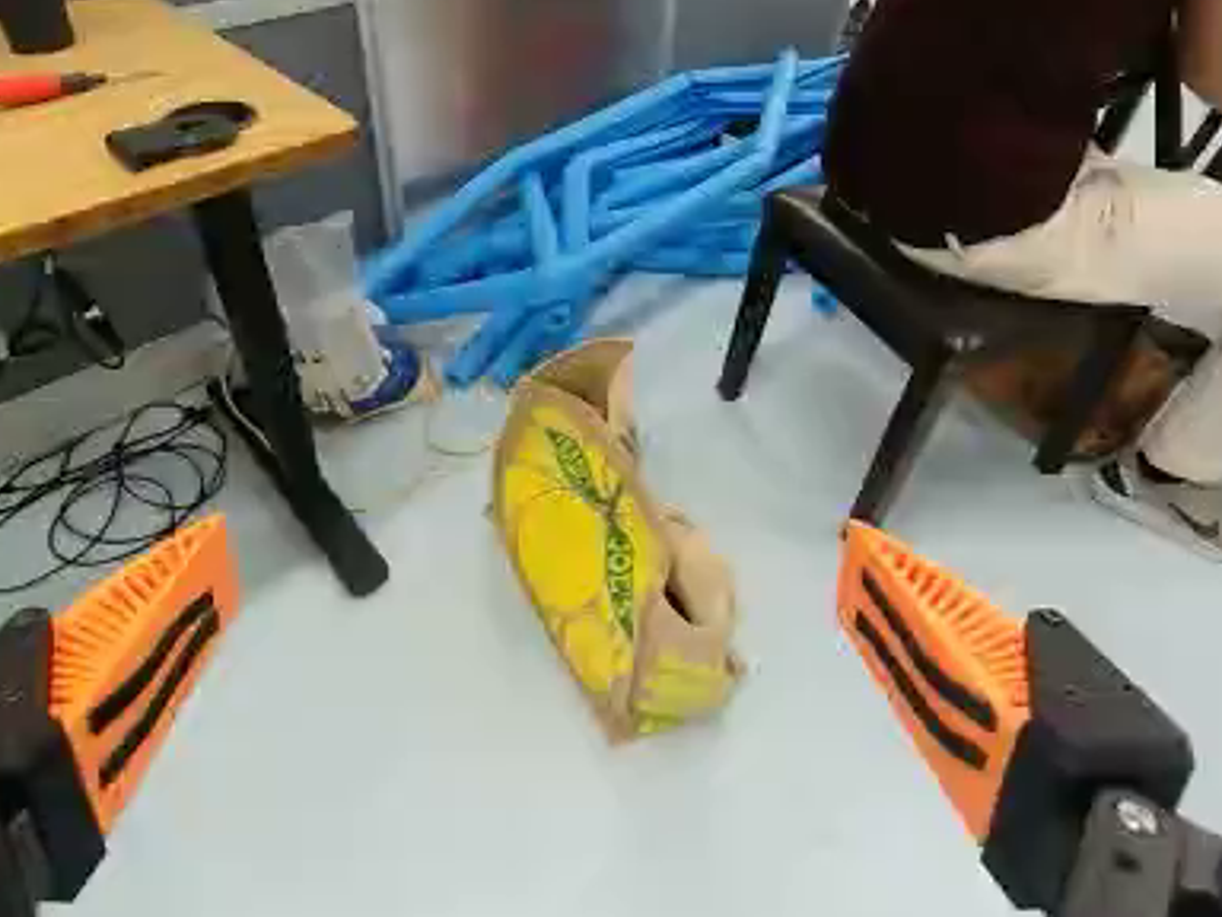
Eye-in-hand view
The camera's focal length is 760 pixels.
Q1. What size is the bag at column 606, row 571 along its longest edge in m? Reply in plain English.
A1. The actual length of the bag at column 606, row 571 is close to 0.503 meters.

